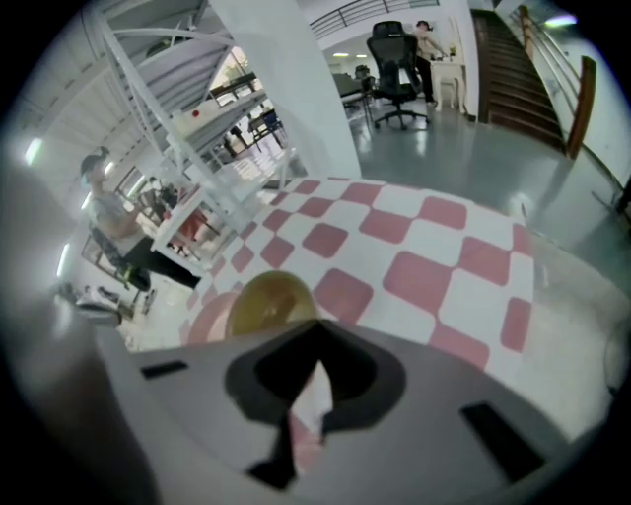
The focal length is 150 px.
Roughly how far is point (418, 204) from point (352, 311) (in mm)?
222

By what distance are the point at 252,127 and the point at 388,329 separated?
3.650m

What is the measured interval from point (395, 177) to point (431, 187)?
0.886 feet

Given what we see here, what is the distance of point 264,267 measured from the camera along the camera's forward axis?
29.9cm

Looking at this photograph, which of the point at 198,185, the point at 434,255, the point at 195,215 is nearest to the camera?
the point at 434,255

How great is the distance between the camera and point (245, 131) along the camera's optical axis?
4113 mm

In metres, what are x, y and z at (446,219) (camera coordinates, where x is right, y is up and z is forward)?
(0.210, 0.047, 0.201)

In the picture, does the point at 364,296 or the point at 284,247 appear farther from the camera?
the point at 284,247

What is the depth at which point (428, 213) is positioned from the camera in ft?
0.725

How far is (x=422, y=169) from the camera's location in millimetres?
919

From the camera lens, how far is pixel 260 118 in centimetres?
233.7

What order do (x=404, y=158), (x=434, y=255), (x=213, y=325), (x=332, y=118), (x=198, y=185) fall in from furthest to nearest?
(x=404, y=158) > (x=198, y=185) > (x=332, y=118) > (x=213, y=325) > (x=434, y=255)

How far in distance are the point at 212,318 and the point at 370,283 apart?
32.0 cm

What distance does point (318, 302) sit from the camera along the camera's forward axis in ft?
0.704

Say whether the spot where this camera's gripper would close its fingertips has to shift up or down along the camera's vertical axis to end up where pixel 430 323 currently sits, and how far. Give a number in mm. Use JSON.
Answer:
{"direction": "down", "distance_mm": 37}

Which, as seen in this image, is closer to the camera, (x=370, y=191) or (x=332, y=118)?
(x=370, y=191)

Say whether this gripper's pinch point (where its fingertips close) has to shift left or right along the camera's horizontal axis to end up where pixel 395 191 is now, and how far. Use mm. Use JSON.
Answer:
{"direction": "right", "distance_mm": 164}

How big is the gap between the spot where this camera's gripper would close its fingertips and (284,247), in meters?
0.224

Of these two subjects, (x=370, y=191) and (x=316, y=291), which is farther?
(x=370, y=191)

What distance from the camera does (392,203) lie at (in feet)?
0.865

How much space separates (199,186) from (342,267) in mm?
1222

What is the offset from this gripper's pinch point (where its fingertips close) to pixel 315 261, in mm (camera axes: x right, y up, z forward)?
(-1, 28, 152)

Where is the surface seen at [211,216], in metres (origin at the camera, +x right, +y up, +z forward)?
(-2.222, 0.641, 2.589)

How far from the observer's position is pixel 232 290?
11.83 inches

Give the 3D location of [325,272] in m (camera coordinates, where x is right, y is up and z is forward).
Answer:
(0.009, -0.041, 0.238)

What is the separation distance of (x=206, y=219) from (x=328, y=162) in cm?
209.4

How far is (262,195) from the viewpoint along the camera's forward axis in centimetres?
174.3
